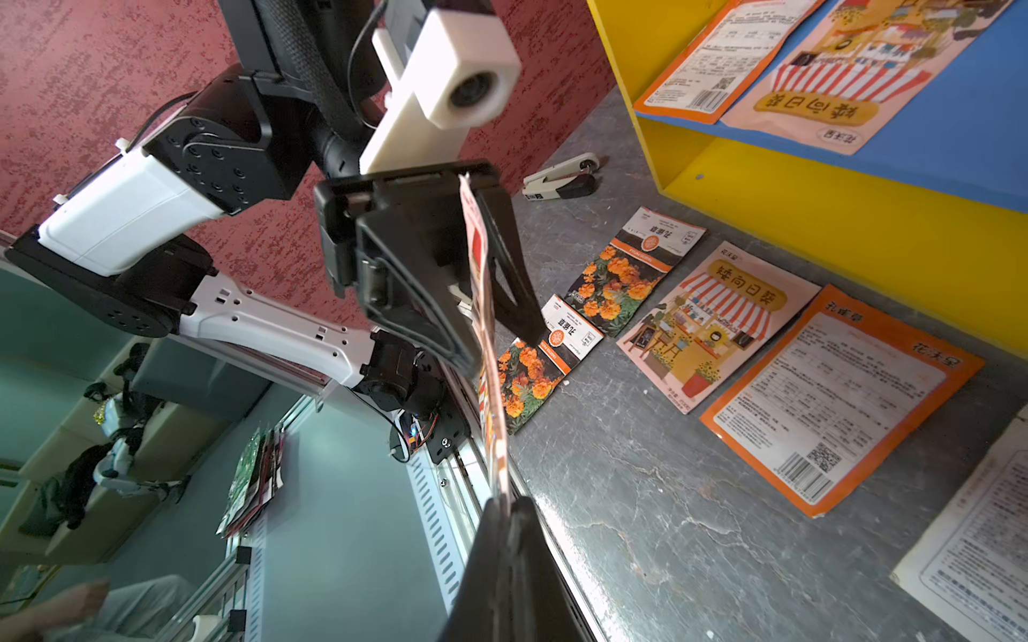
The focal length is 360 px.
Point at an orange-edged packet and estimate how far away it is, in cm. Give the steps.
Pixel: (839, 399)
Opposite edges: (761, 475), (905, 325)
Size in pixels = √((905 − 761)² + (475 − 325)²) = 208 px
Physical size ≈ 16.9 cm
Distance = focal length × physical size / size in pixels = 360 × 16.9 / 208 = 29.2 cm
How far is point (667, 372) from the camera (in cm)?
40.0
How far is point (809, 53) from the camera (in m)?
0.316
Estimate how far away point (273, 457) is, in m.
0.771
